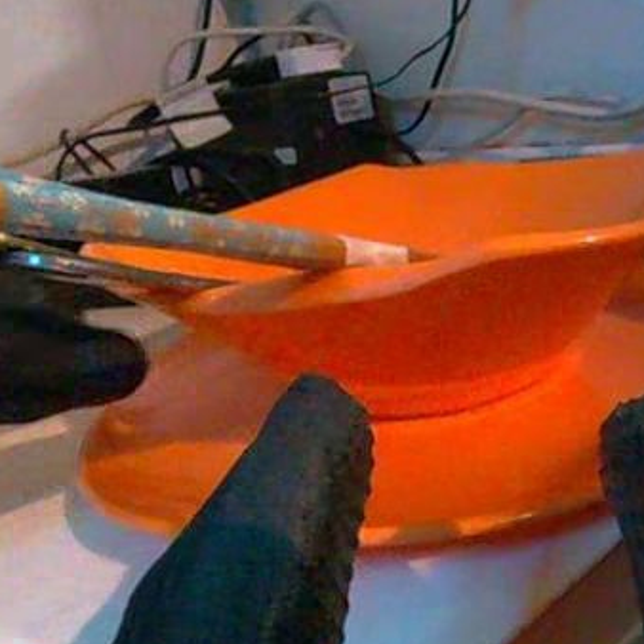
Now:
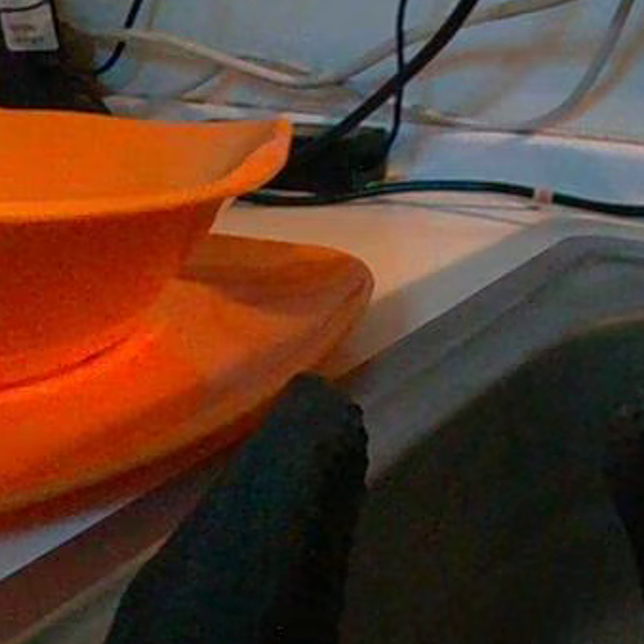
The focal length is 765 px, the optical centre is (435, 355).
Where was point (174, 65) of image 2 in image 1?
[472, 117]
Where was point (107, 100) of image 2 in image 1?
[421, 155]
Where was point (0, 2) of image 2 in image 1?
[331, 83]
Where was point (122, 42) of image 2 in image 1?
[429, 102]
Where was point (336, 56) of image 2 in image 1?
[642, 84]
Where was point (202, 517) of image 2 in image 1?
on the gripper
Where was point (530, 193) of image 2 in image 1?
out of view
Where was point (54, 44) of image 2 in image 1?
[371, 113]
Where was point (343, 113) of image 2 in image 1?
out of view
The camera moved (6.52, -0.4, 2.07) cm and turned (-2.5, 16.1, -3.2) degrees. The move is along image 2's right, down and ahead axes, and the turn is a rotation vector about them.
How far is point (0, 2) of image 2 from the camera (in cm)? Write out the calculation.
Same point in image 1: (331, 83)
Lens distortion: small
Without the rotation = (331, 83) rotated by (2.5, -16.1, 3.2) degrees = (112, 8)
Parallax in x = 112 - 0 = 112 px
Pixels from centre = 112 - 435 = -323 px
Depth = (focal length × move right - pixels from centre × move ahead) / parallax = (765 × 6.52 - (-323) × 2.07) / 112 = (4987.8 - (-668.61)) / 112 = 5656.41 / 112 = 50.5 cm
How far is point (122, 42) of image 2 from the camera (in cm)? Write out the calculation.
Same point in image 1: (429, 102)
Lens distortion: small
Without the rotation = (429, 102) rotated by (2.5, -16.1, 3.2) degrees = (222, 47)
Parallax in x = 222 - 122 = 100 px
Pixels from centre = 222 - 435 = -213 px
Depth = (focal length × move right - pixels from centre × move ahead) / parallax = (765 × 6.52 - (-213) × 2.07) / 100 = (4987.8 - (-440.91)) / 100 = 5428.71 / 100 = 54.3 cm
